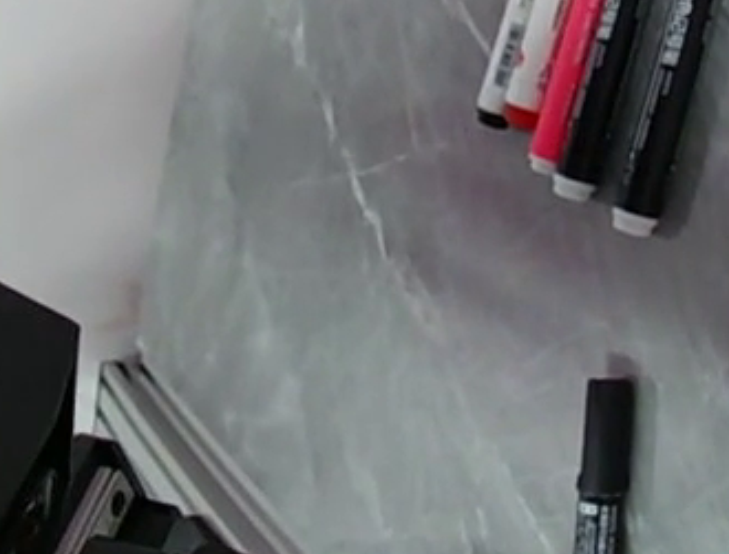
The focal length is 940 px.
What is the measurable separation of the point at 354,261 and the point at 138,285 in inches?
14.09

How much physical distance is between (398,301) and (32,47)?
15.25 inches

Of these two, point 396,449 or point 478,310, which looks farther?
point 396,449

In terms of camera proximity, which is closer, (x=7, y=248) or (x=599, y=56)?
(x=599, y=56)

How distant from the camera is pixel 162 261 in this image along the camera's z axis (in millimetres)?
647

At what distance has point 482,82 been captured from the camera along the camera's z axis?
0.371 meters

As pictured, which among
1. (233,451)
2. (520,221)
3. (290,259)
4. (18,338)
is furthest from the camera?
(233,451)

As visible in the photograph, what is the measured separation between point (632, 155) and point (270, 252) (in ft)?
0.873

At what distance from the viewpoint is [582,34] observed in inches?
12.05

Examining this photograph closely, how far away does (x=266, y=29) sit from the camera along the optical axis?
1.757 ft

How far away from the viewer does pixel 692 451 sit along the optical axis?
28.0 centimetres

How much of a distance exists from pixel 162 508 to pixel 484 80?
21.0 centimetres

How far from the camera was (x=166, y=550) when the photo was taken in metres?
0.199

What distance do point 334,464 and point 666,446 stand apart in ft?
0.662

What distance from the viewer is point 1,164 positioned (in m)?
0.658

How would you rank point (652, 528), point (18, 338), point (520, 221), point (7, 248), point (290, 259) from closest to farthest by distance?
point (18, 338) < point (652, 528) < point (520, 221) < point (290, 259) < point (7, 248)

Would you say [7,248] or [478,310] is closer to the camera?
[478,310]

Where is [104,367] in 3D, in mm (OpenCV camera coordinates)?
(-215, 78, 752)

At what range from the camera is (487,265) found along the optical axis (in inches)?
14.38

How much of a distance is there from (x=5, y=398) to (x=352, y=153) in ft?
1.166

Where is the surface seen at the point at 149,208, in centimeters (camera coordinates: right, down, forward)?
(-17.1, -5.2, 73.1)

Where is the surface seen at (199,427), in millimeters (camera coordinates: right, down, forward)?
(-105, 97, 587)

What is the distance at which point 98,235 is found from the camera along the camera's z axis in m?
0.714
